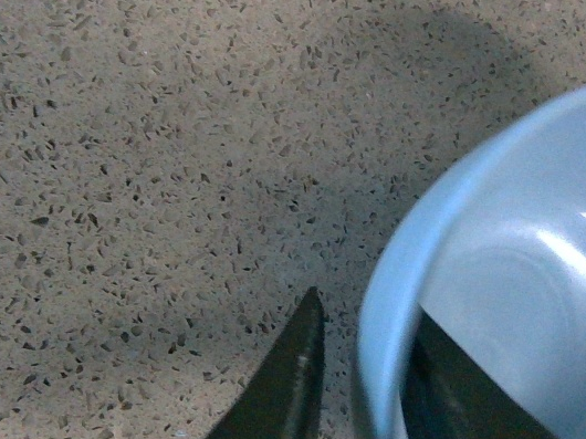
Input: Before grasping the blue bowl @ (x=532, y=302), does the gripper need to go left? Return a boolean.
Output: false
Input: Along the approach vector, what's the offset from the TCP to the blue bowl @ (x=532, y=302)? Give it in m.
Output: around 0.025 m
